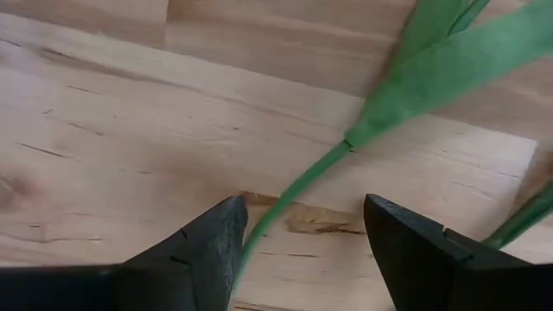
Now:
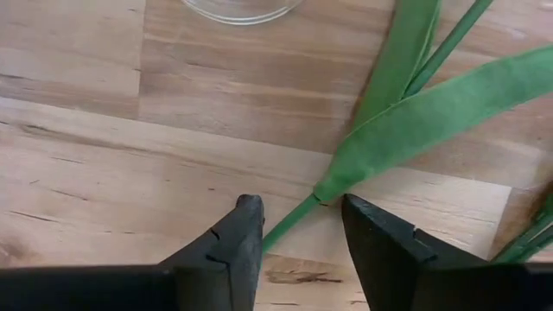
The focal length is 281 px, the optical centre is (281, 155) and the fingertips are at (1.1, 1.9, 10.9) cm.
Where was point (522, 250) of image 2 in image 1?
[545, 206]
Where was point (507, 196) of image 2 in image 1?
[533, 150]
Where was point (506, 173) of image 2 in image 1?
[534, 126]
